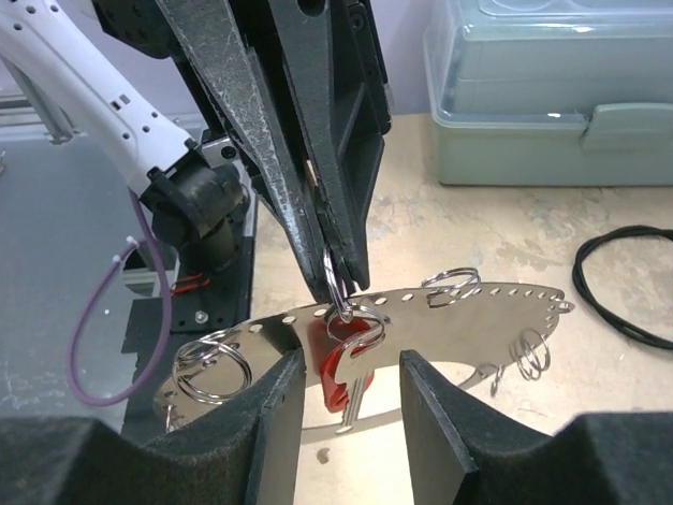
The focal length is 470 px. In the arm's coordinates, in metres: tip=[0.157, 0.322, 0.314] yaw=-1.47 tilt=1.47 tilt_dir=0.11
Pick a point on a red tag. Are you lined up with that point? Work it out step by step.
Red tag: pixel (325, 346)
Spot straight below the gripper: (352, 346)
Gap right in the image ≈ -0.008 m
Gap up in the image ≈ -0.001 m
Image right, in the arm's axes = (cos(yaw), sin(yaw)) = (cos(-1.47), sin(-1.47)) = (0.101, -0.995)
Image up, in the arm's axes = (-sin(yaw), cos(yaw)) = (0.995, 0.101)
Move = gap right × image right + gap up × image up = -0.008 × (0.101, -0.995) + (-0.001) × (0.995, 0.101) = (-0.002, 0.008) m
New position = tip + move = (0.157, 0.322) + (-0.002, 0.008) = (0.155, 0.330) m
Length of the move = √((-0.002)² + 0.008²) = 0.008 m
Lined up (within 0.02 m)? 0.008 < 0.02, so yes
